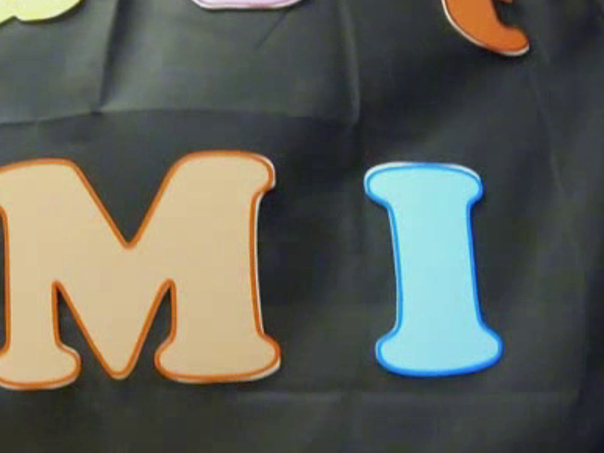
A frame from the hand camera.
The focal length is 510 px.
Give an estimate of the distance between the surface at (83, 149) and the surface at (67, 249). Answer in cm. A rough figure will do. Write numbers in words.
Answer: sixteen centimetres
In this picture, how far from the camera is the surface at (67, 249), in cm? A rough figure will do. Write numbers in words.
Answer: fifty-six centimetres
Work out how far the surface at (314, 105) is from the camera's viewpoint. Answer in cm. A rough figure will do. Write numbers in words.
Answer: sixty-nine centimetres
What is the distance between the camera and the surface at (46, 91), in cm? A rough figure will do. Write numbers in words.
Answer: sixty-three centimetres
